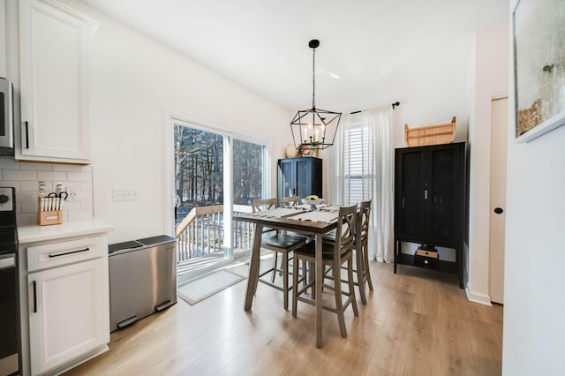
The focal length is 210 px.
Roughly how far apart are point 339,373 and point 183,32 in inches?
131

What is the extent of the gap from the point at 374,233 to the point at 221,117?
3077 millimetres

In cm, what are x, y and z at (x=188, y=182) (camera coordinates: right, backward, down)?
(-129, -294, -8)

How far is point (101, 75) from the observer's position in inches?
79.5

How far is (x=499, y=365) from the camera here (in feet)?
4.92

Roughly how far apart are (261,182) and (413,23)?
3060mm

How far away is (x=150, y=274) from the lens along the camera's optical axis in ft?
6.77

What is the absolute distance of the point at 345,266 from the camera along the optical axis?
10.9 ft

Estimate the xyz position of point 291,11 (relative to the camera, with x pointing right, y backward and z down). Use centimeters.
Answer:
(9, -197, -162)

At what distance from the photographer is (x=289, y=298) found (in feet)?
7.83

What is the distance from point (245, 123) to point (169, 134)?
4.34 feet

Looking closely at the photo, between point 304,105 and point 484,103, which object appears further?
point 304,105

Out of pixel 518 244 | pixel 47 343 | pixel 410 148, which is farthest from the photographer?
pixel 410 148

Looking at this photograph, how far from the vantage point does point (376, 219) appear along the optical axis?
359cm

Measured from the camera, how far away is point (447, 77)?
303cm

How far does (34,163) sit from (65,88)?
65 cm

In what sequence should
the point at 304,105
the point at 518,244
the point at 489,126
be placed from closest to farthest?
the point at 518,244 < the point at 489,126 < the point at 304,105

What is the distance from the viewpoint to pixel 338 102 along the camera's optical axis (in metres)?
3.99

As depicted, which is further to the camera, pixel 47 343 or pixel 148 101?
pixel 148 101

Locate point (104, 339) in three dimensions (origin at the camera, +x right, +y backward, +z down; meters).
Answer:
(-1.32, -1.59, 1.12)

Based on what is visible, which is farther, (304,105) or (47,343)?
(304,105)

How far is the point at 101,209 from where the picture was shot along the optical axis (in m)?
2.04

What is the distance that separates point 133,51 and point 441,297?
14.0ft
